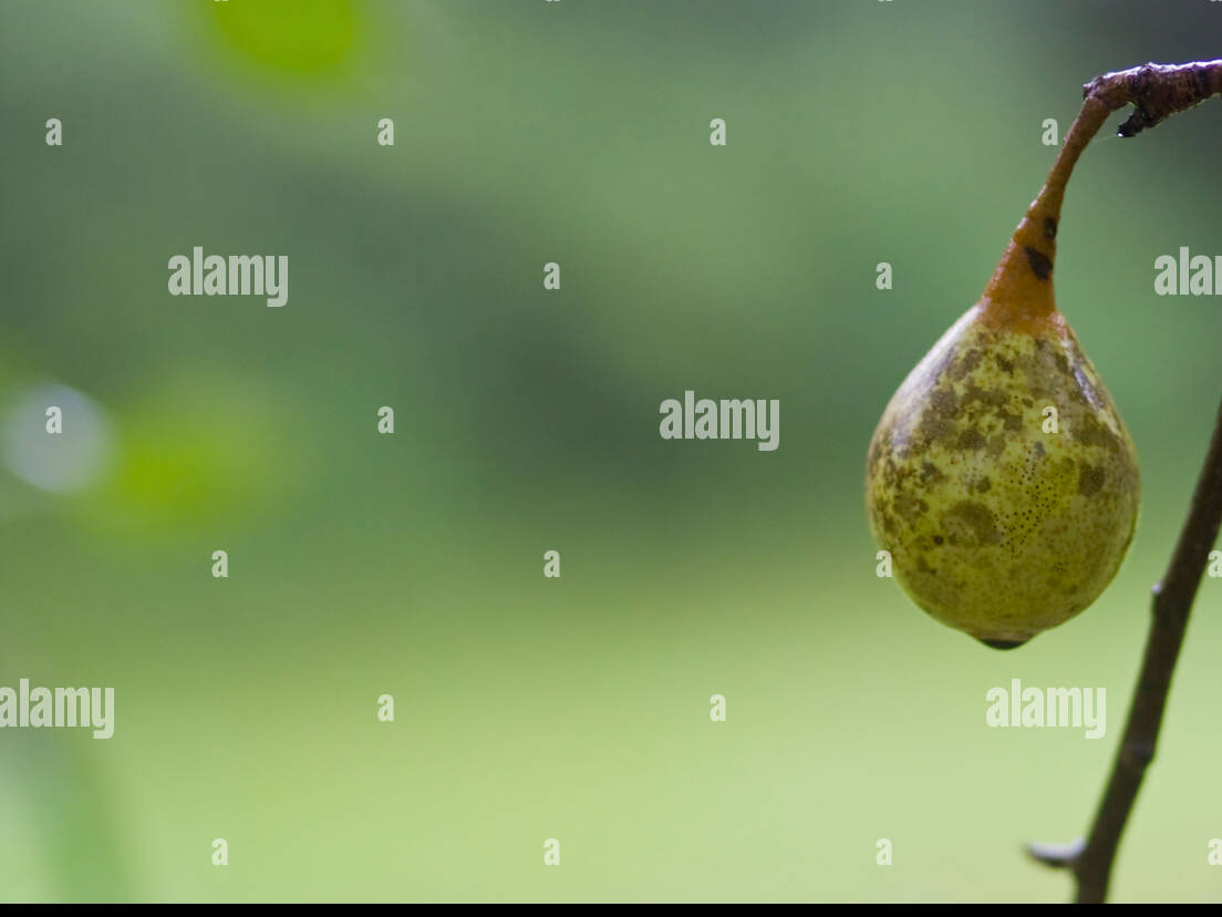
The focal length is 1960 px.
**wondering how long the yellow-green pear near (x=1003, y=460) is**
5.7 cm

**To grasp the yellow-green pear near (x=1003, y=460), what opening width is needed?**
3.2 cm

**depth of the yellow-green pear near (x=1003, y=460)**
22.9 cm

